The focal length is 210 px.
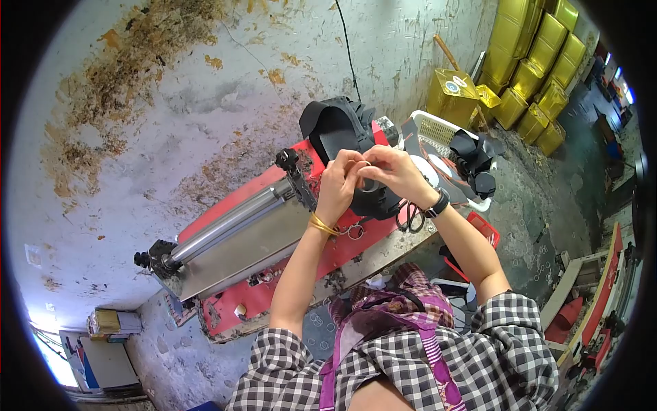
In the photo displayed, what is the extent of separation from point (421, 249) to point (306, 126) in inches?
43.23

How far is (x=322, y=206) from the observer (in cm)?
33.3

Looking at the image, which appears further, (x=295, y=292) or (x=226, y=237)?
(x=226, y=237)

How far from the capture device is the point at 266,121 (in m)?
0.835

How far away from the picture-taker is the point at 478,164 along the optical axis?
2.422 feet

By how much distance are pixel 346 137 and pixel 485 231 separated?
4.032ft

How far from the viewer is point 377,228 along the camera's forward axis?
625 mm

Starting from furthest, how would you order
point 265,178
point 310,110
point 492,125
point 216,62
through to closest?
point 492,125, point 265,178, point 216,62, point 310,110

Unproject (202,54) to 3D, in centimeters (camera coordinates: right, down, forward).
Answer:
(-39.1, -46.5, 43.5)

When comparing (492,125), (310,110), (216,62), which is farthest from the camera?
(492,125)

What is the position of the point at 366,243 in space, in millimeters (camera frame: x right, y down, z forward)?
(113, 116, 616)

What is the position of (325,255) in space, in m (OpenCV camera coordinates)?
(-0.010, 0.155, 0.638)

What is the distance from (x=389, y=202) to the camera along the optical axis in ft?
1.463

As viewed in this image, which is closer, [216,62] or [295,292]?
[295,292]

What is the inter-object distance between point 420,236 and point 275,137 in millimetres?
753

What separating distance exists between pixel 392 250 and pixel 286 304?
379 mm

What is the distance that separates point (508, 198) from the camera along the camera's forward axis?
1.186 meters

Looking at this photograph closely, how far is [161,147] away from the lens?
59.6 cm

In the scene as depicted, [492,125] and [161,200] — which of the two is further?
[492,125]

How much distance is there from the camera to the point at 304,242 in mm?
341

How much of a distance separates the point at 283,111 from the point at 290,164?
1.814ft

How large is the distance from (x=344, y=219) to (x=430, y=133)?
0.721 m

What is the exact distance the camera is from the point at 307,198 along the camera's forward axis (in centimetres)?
43.6
